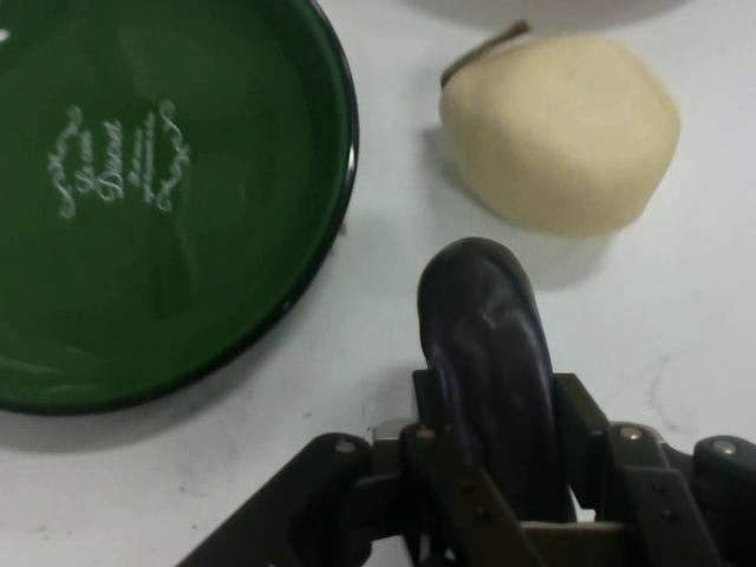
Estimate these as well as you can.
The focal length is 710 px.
How far apart are the green plate at (165, 201) and the pale yellow pear-like fruit at (561, 131) in real space, point to point?
Roughly 6.5 inches.
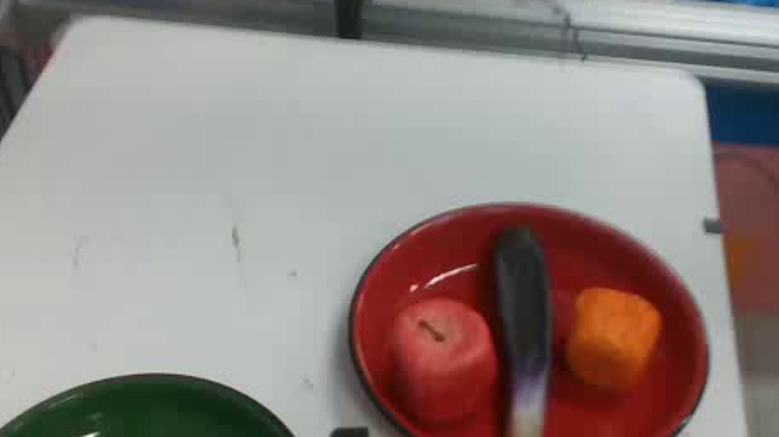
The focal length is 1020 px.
How far apart are the orange carrot chunk at (612, 337) and the red plate at (625, 429) in real space, point to point?
Roughly 2.5 inches.
